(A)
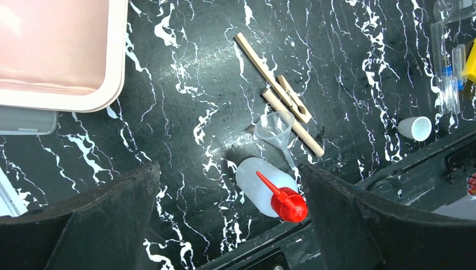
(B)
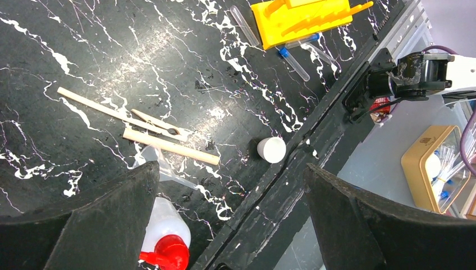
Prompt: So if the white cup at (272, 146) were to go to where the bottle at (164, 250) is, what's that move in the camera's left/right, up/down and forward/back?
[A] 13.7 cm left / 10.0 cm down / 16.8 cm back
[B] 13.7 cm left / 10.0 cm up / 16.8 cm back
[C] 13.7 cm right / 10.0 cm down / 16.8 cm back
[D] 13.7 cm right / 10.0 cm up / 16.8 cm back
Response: [A]

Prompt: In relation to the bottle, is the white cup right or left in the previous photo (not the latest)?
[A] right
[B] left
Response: [A]

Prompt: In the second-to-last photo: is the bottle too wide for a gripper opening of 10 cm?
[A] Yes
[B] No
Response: [B]

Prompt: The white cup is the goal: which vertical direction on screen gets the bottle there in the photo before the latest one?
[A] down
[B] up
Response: [B]

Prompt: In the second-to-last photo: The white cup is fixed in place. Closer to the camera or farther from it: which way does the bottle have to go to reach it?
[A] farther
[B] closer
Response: [A]

